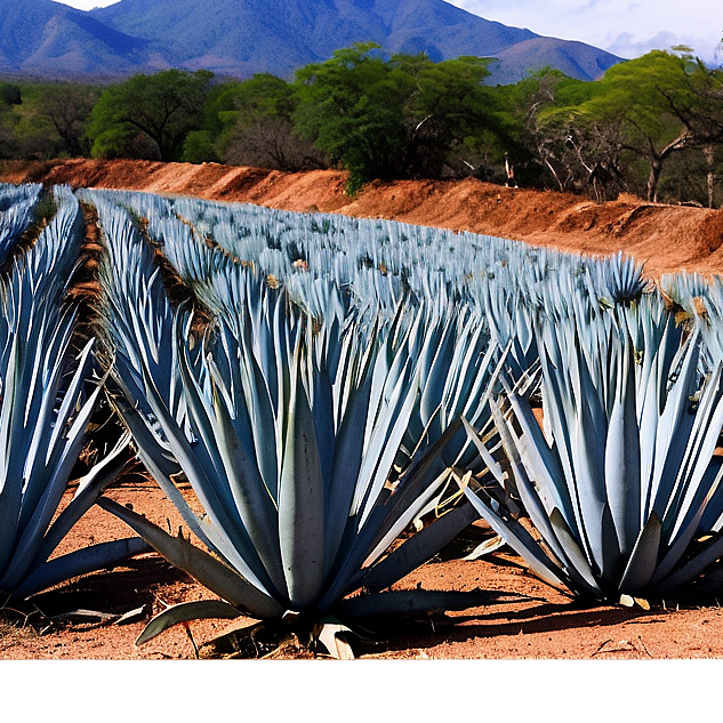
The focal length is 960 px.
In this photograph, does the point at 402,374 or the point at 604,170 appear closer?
the point at 402,374

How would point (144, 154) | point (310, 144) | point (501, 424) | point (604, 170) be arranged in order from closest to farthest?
point (501, 424) → point (604, 170) → point (310, 144) → point (144, 154)

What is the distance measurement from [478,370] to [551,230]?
75.4ft

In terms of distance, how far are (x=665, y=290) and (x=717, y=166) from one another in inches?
1112

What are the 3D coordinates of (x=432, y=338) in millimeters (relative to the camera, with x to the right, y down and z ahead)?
(295, -94, 4010)

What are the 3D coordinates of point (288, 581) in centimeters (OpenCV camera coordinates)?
(-18, 53, 229)

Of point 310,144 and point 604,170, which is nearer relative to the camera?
point 604,170

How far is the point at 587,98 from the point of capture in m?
43.8

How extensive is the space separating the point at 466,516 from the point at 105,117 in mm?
60407

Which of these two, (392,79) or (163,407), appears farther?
(392,79)

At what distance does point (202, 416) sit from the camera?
2508 millimetres

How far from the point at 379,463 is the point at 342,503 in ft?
0.74

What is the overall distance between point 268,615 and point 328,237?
12.7 m

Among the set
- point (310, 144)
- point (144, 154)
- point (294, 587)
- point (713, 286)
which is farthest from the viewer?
point (144, 154)

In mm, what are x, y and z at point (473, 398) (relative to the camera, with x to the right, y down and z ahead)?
(421, 138, 3615)

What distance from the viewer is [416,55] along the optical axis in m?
42.0

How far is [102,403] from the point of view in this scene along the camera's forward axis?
5500 mm

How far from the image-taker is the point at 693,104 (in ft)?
108

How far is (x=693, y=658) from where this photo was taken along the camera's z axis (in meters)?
2.02

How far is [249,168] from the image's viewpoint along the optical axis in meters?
45.1

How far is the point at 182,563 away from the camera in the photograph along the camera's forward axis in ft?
7.34

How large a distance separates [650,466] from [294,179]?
1584 inches

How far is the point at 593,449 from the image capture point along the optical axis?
8.59 ft
